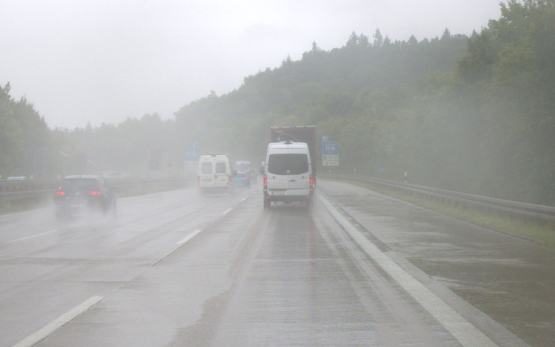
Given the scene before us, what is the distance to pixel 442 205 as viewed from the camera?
4936cm

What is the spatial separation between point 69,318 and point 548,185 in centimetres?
3585

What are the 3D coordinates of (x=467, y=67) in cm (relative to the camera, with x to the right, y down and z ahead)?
(1148, -635, 7749)

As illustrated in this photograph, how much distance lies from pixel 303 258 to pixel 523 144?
1597cm

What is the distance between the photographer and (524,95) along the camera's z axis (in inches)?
2321

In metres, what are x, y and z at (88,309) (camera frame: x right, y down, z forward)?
(-2.10, 1.50, 14.29)

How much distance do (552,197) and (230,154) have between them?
97.9 feet

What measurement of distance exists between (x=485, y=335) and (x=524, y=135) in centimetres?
4556

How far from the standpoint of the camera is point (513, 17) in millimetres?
72020

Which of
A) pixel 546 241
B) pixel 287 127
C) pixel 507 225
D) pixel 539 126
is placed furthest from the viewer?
pixel 287 127

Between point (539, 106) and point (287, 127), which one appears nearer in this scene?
point (539, 106)

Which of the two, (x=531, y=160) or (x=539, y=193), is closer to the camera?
(x=539, y=193)

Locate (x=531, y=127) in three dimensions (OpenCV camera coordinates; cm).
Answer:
(1066, -193, 5390)

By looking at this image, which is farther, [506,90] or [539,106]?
[506,90]

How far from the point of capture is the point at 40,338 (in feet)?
38.6

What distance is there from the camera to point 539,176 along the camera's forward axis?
50.2 m

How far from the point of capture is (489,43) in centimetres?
7114

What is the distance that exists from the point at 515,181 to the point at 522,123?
3650 millimetres

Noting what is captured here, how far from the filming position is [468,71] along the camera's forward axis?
254 feet

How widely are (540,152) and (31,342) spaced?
43.7 m

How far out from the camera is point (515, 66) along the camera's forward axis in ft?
195

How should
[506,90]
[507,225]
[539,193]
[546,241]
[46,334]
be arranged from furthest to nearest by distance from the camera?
[506,90] > [539,193] > [507,225] > [546,241] > [46,334]

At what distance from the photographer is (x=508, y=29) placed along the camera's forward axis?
71.5 metres
